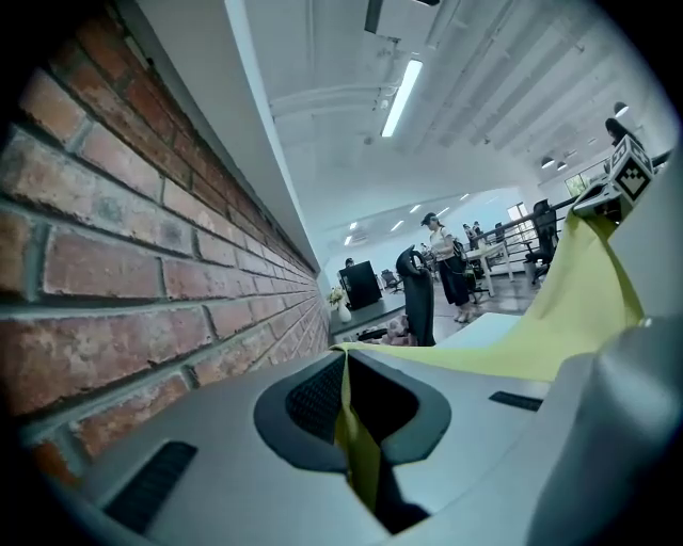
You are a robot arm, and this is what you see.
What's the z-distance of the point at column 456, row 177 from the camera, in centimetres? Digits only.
294.8

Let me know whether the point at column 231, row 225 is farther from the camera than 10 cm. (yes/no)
Yes.

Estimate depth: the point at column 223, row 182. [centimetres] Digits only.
29.8

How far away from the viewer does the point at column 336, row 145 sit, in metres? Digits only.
2.019

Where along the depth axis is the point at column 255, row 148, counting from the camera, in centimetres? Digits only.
27.8

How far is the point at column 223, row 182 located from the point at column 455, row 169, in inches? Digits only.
179.4

